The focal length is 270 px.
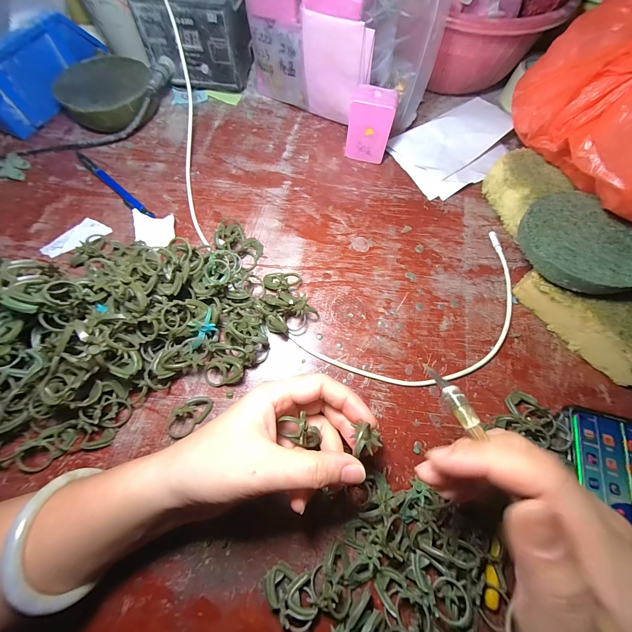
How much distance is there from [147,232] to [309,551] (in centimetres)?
33.4

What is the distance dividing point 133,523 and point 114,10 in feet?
1.850

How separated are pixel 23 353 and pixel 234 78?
1.300 feet

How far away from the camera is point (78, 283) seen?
0.699 feet

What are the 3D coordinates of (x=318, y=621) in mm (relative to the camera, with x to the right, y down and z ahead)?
(2, 214, 187)

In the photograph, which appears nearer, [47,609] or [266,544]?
[47,609]

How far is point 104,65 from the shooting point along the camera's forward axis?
34.5cm

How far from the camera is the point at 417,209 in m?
0.326

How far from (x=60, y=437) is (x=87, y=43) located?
0.488 metres

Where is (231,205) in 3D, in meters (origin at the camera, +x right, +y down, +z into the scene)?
(-0.100, -0.131, 0.315)

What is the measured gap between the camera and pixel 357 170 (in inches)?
13.52

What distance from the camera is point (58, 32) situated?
1.027ft

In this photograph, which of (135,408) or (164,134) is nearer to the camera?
(135,408)

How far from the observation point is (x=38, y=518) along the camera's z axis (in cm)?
15.1

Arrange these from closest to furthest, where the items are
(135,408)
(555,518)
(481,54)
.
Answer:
1. (555,518)
2. (135,408)
3. (481,54)

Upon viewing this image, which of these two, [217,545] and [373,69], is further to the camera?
[373,69]

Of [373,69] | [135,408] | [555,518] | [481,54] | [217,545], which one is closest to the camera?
[555,518]

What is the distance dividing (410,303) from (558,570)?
0.211m

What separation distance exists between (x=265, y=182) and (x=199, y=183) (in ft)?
0.260

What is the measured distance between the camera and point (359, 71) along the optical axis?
29.9 centimetres

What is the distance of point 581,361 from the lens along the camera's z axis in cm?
26.4

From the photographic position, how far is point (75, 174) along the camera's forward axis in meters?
0.315

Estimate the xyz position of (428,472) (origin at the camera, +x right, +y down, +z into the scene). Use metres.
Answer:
(0.064, 0.089, 0.151)
